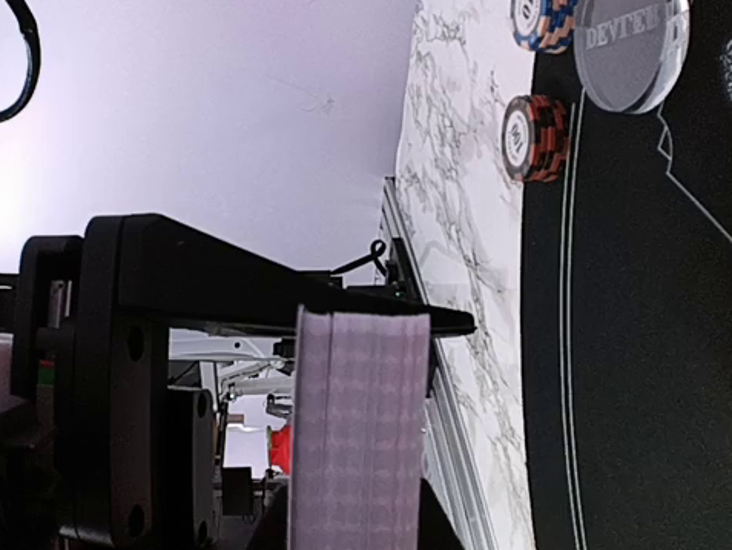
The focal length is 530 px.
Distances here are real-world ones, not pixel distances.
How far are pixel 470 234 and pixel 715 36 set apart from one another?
0.817ft

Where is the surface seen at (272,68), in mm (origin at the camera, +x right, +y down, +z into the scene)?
(-111, -246, 591)

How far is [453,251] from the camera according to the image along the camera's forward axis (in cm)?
40.5

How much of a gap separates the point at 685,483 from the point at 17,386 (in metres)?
0.185

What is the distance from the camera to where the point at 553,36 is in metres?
0.201

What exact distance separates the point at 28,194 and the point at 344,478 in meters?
0.798

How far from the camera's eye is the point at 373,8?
0.549 meters

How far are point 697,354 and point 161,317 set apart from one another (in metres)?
0.148

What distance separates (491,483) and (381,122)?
0.473 meters

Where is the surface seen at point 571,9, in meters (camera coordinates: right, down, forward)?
(0.088, -0.110, 0.192)

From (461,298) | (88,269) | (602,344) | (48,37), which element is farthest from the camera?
(48,37)

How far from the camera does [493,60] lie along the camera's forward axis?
30.3 centimetres

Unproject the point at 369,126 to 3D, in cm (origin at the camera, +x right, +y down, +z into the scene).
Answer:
(0.5, -18.8, 65.4)

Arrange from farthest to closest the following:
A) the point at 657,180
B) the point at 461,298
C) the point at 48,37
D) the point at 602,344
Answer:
the point at 48,37, the point at 461,298, the point at 602,344, the point at 657,180

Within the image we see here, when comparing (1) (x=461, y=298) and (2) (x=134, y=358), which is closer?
(2) (x=134, y=358)

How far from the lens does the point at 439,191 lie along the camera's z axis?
0.438 m

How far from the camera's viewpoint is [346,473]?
2.82 inches

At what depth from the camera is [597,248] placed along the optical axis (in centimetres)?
19.8

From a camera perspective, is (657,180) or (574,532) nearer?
(657,180)

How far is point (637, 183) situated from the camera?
16.9 centimetres

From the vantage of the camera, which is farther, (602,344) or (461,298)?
(461,298)

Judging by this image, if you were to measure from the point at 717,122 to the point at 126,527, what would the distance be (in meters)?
0.182

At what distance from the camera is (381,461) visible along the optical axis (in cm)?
7.2
